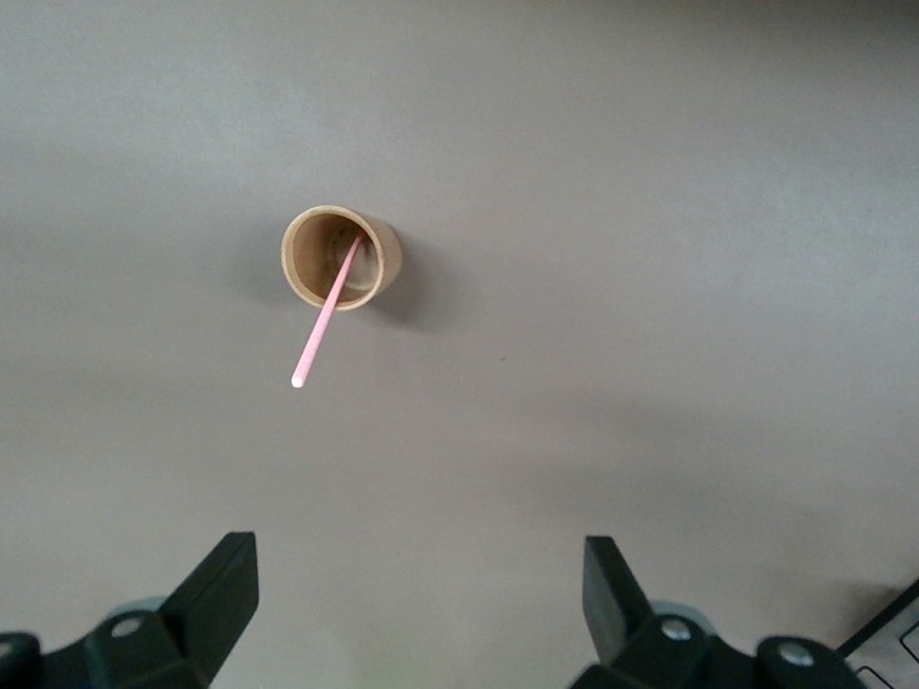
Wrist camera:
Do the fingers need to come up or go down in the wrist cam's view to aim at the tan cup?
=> Head up to aim at the tan cup.
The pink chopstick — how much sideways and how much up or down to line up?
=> Shift 0.100 meters to the left and 0.015 meters up.
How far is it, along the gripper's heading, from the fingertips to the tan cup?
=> Approximately 0.357 meters.
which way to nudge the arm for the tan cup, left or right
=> Looks like left.
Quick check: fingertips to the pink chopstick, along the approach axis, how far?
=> 0.230 meters more.
